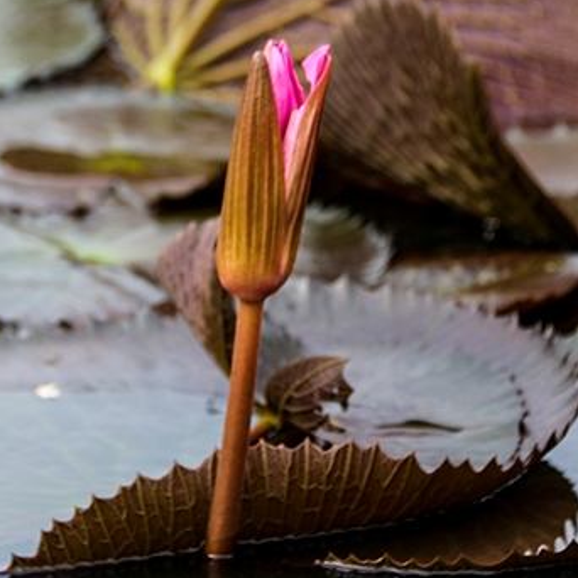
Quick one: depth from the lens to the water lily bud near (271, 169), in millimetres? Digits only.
839
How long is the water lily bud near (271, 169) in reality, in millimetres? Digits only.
74
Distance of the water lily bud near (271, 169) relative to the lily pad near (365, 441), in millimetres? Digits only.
181
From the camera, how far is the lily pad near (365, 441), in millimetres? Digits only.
989
